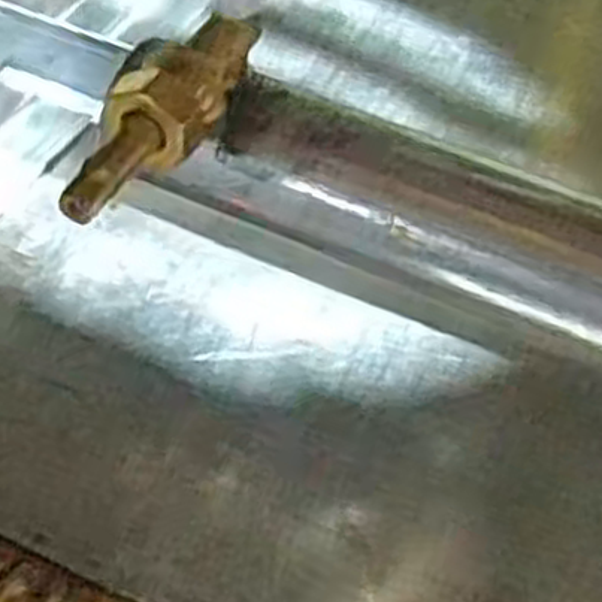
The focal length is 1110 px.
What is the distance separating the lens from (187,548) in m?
0.277

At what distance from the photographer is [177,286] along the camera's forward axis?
0.338 m

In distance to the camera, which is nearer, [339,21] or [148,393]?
[148,393]

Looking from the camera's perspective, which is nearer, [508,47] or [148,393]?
[148,393]

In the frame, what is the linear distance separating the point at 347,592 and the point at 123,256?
0.416ft

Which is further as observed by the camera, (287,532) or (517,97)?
(517,97)

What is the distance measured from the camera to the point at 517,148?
1.332 feet

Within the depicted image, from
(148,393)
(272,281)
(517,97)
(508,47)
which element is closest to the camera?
(148,393)

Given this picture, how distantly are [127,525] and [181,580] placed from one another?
0.020 m

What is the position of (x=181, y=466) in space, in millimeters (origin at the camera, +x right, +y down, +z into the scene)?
(-31, 43, 294)

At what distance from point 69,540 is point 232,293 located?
0.312ft

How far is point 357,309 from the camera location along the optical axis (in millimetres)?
342

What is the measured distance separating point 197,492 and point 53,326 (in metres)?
0.069

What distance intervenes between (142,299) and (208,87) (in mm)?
132

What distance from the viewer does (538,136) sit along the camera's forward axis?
412 mm

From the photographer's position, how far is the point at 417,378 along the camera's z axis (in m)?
0.324

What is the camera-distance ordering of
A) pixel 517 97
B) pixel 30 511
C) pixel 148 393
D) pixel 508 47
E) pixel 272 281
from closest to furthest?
pixel 30 511 < pixel 148 393 < pixel 272 281 < pixel 517 97 < pixel 508 47

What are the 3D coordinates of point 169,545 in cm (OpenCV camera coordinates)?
(-3.2, 5.9, 27.7)

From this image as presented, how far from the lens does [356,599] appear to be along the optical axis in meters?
0.273

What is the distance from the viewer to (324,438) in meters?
0.308

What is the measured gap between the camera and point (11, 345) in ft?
1.036

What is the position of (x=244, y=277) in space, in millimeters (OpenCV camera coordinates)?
(-18, -8, 345)

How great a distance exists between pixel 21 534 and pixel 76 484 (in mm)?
19
